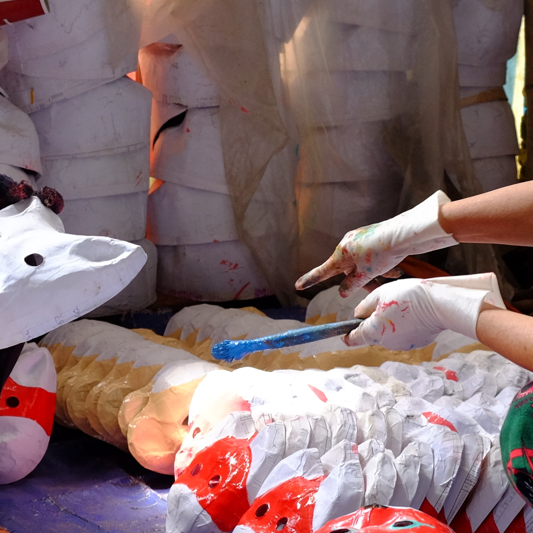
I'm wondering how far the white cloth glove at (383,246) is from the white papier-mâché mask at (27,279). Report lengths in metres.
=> 0.49
